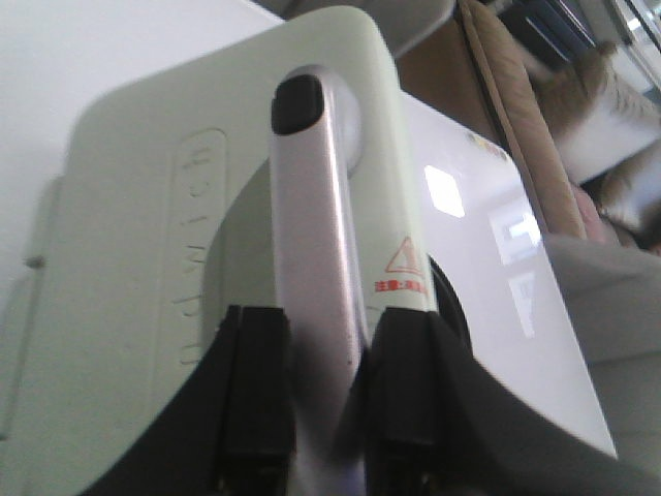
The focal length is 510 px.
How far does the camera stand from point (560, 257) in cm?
95.8

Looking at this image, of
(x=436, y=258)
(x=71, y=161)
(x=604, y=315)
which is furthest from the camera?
(x=604, y=315)

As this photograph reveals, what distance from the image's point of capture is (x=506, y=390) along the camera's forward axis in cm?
8.4

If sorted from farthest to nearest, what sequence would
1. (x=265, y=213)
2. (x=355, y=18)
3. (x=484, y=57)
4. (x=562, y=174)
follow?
(x=484, y=57)
(x=562, y=174)
(x=355, y=18)
(x=265, y=213)

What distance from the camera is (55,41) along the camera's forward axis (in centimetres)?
37.5

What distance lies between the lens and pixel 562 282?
0.954 metres

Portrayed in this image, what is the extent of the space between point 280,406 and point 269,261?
0.081m

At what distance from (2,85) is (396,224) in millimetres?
317

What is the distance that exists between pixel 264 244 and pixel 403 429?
9.3 centimetres

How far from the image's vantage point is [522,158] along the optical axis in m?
1.425

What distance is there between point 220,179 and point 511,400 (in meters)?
0.136

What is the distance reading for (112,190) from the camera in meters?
0.213

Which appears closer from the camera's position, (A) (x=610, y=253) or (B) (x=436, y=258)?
(B) (x=436, y=258)

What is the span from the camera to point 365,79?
0.177m

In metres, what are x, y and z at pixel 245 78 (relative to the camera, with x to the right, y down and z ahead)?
(-0.034, -0.057, 0.198)

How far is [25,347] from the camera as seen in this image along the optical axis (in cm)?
25.2

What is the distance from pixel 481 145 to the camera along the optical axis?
89.2 cm

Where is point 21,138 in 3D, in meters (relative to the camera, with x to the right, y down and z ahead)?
(-0.200, -0.055, 0.330)

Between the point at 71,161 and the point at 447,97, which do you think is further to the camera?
the point at 447,97

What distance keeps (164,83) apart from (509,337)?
60.5 centimetres

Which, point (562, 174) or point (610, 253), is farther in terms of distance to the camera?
point (562, 174)

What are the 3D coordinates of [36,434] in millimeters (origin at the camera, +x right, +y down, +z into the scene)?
(-110, 78, 190)

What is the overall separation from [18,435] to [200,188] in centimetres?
11.9
